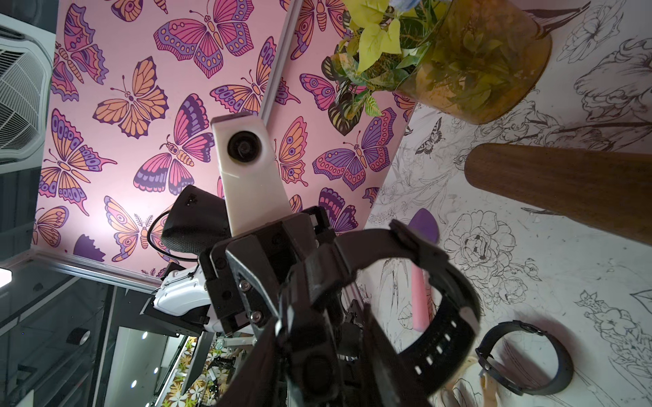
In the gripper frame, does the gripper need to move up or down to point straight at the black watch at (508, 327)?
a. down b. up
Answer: a
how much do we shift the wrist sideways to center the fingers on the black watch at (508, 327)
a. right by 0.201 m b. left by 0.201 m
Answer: a
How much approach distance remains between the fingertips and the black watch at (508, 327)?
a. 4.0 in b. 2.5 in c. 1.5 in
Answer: a
